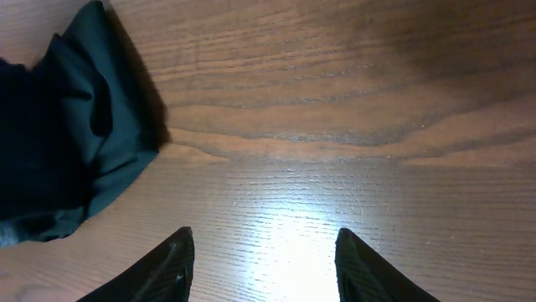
Along the approach direction, how far must the gripper still advance to reach the trousers located at <58, 143>? 19.3 cm
Check: the trousers located at <58, 143> lies to the left of the end effector? Yes
